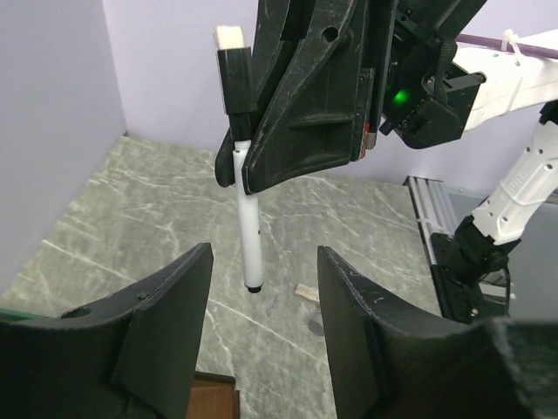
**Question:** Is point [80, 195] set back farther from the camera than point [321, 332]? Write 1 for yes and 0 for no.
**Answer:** 1

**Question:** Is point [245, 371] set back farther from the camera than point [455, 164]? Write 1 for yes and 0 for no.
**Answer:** 0

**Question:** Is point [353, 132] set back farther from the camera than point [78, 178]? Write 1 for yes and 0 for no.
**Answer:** 0

